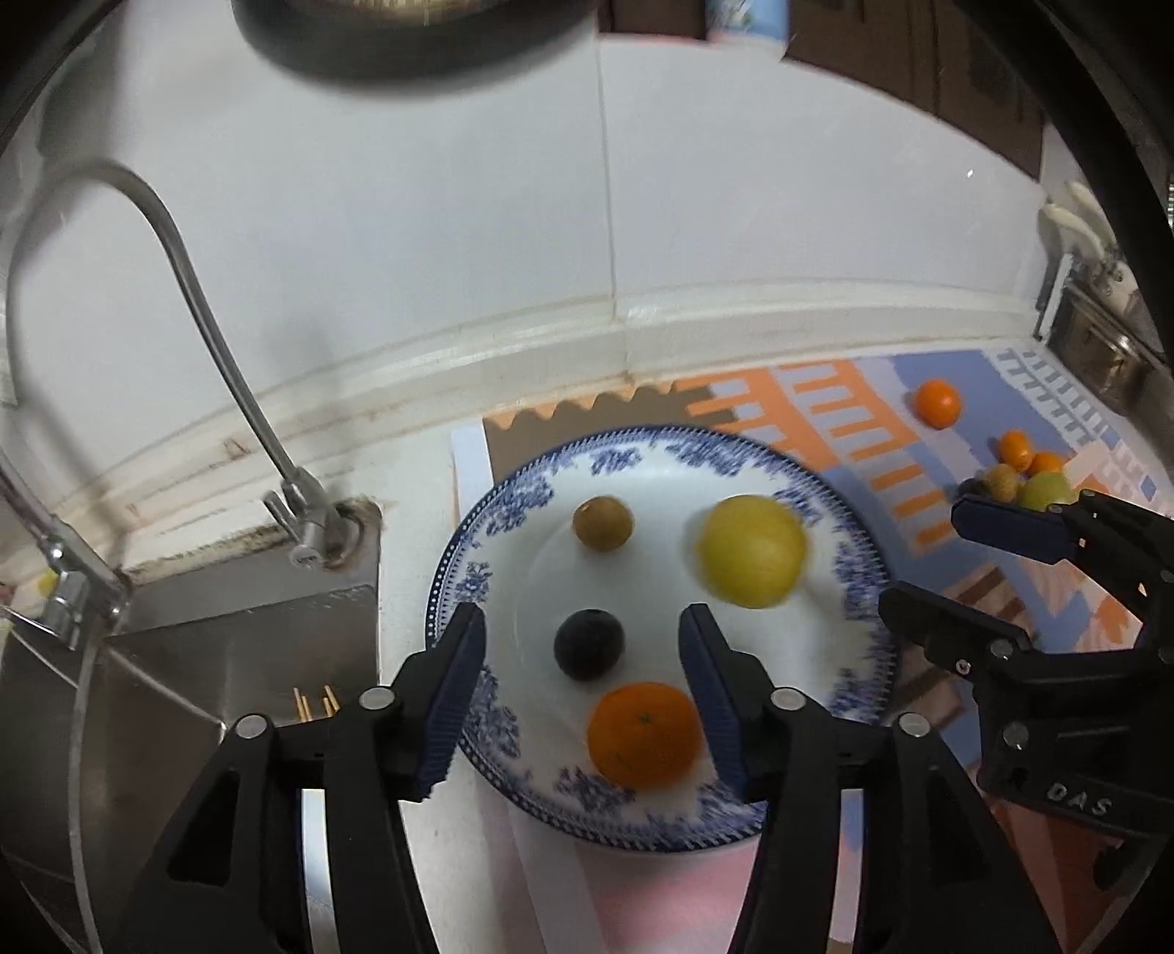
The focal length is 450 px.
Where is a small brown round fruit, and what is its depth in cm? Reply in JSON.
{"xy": [602, 523], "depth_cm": 20.9}
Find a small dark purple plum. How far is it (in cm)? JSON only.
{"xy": [589, 643], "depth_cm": 16.6}
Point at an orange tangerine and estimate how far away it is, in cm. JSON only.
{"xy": [645, 735], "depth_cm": 13.0}
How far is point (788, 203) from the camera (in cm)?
25.7
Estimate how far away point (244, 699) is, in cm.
19.1
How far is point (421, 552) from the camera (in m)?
0.235
